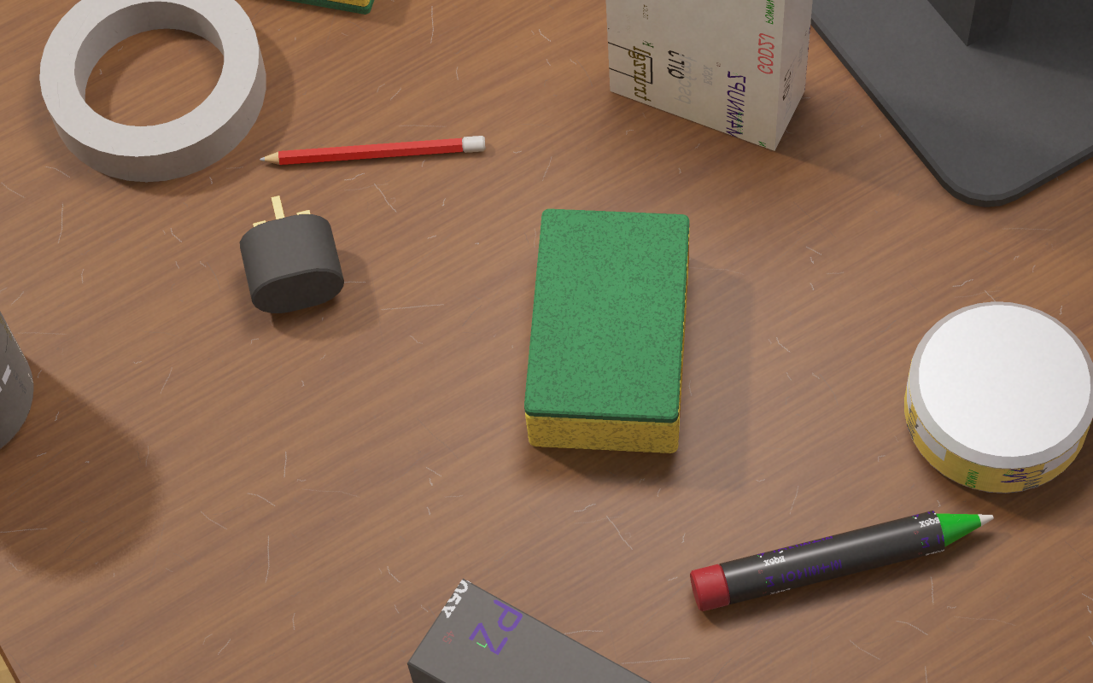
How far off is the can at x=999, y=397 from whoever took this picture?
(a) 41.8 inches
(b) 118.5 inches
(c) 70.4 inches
a

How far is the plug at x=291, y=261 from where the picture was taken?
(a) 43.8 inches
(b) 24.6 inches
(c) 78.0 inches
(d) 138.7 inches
a

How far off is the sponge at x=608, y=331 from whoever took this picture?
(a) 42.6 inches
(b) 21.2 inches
a

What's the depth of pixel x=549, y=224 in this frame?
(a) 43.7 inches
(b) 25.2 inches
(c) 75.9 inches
a

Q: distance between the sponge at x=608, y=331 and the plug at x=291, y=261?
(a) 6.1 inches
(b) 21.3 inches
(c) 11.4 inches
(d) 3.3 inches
a

